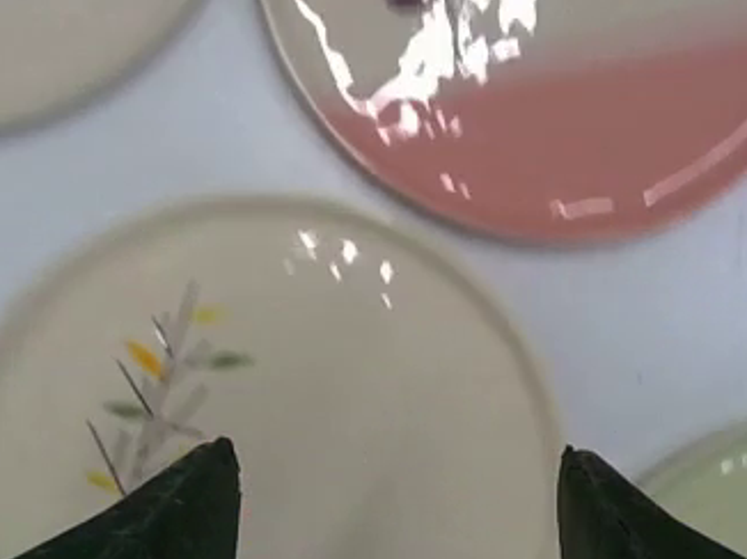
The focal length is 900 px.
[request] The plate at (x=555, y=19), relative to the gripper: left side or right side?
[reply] right
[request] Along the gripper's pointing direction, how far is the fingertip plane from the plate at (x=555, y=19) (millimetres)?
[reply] about 201 mm
